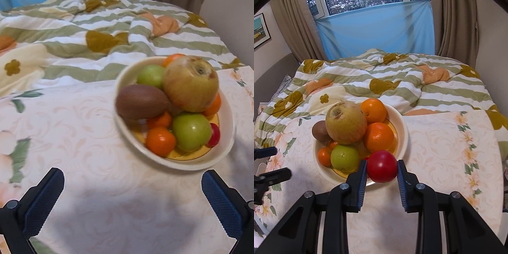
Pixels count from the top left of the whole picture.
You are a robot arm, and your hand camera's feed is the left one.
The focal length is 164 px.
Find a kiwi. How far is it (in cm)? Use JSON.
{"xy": [141, 102], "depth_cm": 18.2}
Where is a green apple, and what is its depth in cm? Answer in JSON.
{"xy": [191, 131], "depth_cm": 18.9}
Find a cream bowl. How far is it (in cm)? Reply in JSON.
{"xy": [227, 130], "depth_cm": 23.4}
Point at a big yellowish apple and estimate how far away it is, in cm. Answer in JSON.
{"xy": [190, 83], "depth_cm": 16.6}
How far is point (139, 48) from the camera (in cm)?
51.7
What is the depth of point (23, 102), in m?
0.23
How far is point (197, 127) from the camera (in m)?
0.19
